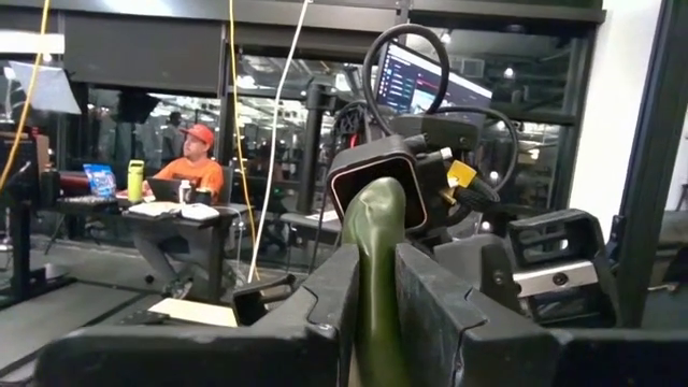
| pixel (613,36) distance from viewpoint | 8.8ft |
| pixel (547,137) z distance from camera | 10.3ft |
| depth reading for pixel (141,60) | 10.5ft |
